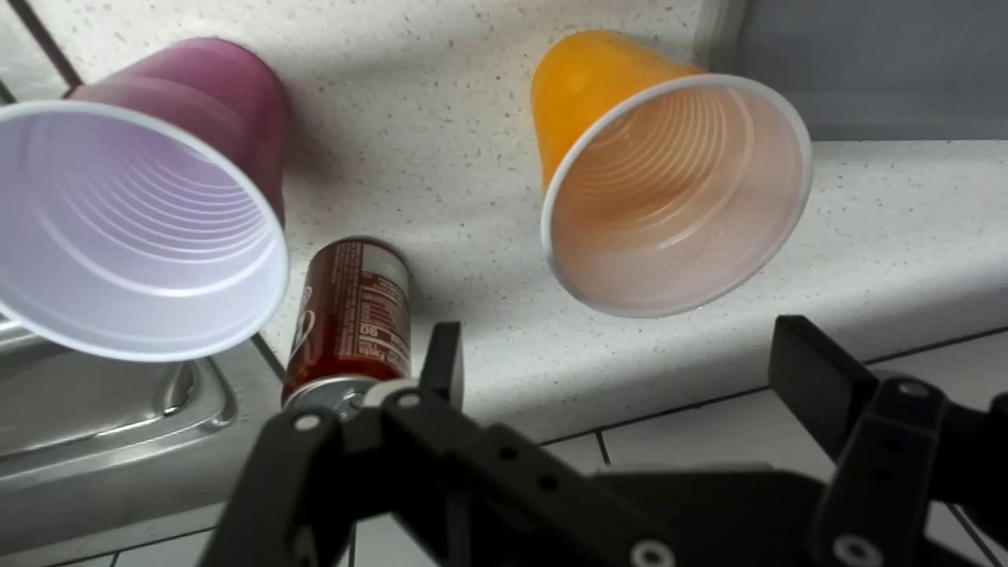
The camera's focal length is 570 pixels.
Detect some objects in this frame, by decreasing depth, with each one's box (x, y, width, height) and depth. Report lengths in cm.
1. metal sink: [0, 318, 280, 247], 39.3 cm
2. gray plastic tray: [706, 0, 302, 140], 29.6 cm
3. orange plastic cup: [532, 31, 280, 286], 24.8 cm
4. purple plastic cup: [0, 39, 289, 322], 22.2 cm

